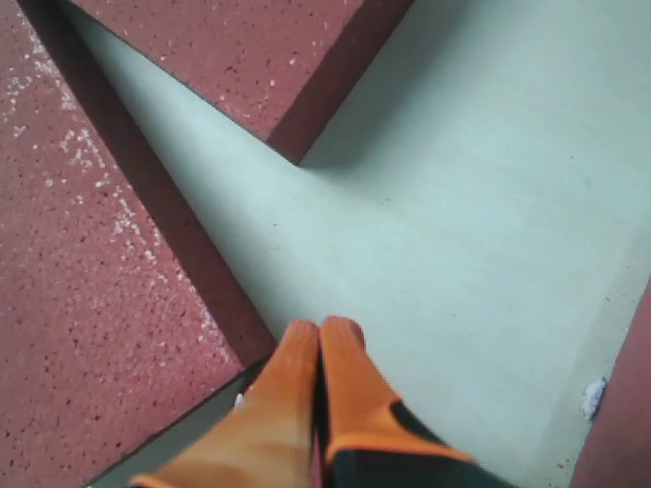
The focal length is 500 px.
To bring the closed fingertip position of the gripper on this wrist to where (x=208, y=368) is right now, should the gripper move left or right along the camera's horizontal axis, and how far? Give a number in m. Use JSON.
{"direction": "left", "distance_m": 0.045}

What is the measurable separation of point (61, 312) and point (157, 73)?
0.130 meters

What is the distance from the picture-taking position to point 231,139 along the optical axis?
254mm

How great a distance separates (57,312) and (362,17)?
0.176 meters

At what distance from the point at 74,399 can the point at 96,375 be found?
1.3 cm

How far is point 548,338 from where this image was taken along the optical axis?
21.6cm

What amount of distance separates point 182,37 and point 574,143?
0.174 metres

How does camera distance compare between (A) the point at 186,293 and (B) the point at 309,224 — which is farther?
(B) the point at 309,224

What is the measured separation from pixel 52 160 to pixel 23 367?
0.089m

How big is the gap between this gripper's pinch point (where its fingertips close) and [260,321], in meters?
0.124

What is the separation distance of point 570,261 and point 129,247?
0.187m

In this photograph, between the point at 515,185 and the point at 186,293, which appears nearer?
the point at 186,293

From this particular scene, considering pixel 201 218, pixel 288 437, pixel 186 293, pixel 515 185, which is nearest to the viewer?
pixel 288 437

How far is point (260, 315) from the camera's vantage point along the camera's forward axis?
0.794ft

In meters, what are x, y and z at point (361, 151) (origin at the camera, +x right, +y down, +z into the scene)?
(0.018, -0.034, 0.241)

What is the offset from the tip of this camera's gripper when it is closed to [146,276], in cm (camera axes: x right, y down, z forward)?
(-7.2, -1.0, 8.5)

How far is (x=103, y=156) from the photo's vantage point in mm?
214

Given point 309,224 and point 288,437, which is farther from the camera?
point 309,224

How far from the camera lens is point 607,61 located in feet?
0.732

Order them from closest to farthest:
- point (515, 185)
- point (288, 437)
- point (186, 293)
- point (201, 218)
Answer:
point (288, 437)
point (186, 293)
point (515, 185)
point (201, 218)

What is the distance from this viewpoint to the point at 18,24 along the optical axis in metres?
0.230

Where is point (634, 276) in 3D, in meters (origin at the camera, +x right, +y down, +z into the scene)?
(0.130, 0.022, 0.212)

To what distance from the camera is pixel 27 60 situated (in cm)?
22.7

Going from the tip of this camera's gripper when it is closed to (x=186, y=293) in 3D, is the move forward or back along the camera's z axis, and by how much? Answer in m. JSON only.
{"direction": "forward", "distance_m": 0.080}

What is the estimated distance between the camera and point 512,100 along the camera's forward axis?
0.230 meters

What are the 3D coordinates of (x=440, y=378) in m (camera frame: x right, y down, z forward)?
(0.052, 0.069, 0.223)

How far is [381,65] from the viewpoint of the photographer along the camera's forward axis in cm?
24.3
